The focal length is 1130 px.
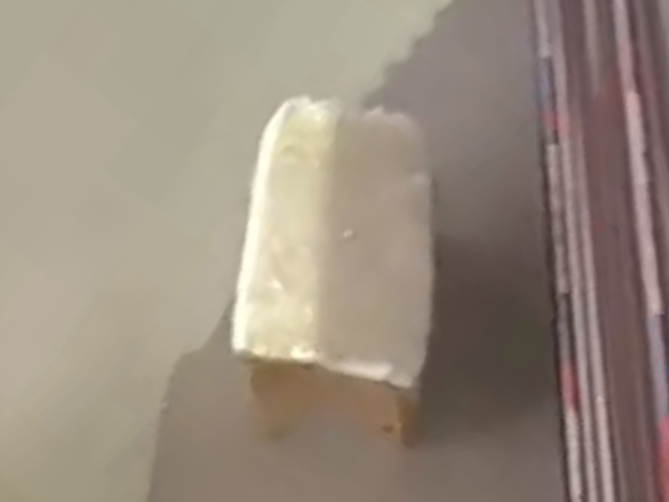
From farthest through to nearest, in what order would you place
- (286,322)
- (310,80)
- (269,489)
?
(310,80)
(269,489)
(286,322)

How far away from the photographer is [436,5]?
75.17 inches

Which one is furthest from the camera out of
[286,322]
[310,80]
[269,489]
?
[310,80]

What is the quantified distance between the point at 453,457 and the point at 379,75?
69.8 centimetres

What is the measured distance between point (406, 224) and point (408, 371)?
18.5cm

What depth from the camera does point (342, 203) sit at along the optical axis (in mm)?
1416

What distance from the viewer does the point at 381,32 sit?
1.889 meters

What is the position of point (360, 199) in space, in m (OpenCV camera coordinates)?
(0.032, -0.065, 1.416)

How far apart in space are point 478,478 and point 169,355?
0.465 m

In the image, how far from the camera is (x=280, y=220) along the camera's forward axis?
4.744 ft

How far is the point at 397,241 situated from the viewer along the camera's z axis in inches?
55.12

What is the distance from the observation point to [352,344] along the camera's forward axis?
4.476 ft

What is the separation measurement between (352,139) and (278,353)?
30.1 cm

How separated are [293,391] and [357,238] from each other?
287 mm

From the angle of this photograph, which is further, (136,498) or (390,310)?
(136,498)

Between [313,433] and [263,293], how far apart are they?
0.290 meters

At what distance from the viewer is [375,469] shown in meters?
1.538

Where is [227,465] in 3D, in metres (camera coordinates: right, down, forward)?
(-0.147, 0.293, 1.564)

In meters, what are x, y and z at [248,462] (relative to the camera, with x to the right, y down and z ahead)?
(-0.118, 0.289, 1.563)

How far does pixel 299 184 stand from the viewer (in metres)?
1.455

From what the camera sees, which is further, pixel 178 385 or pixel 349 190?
pixel 178 385

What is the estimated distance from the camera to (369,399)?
156.8 centimetres

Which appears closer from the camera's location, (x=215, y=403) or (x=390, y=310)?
(x=390, y=310)
